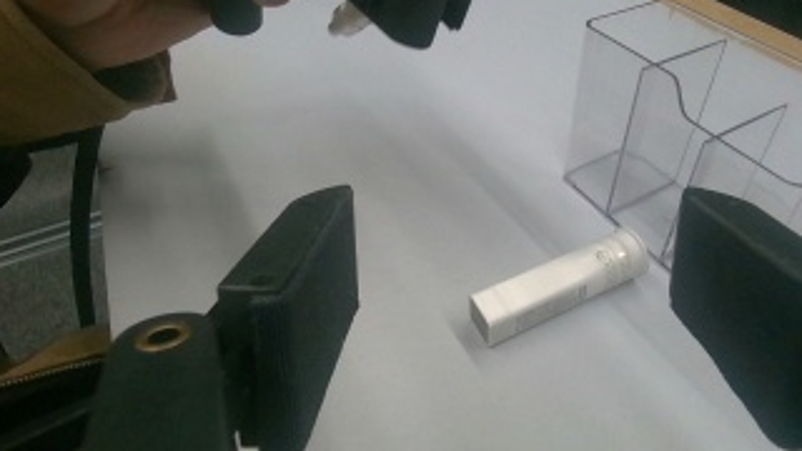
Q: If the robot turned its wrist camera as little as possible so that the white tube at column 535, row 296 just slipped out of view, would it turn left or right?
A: left
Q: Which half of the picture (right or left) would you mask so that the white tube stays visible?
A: left
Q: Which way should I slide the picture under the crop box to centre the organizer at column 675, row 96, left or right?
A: left
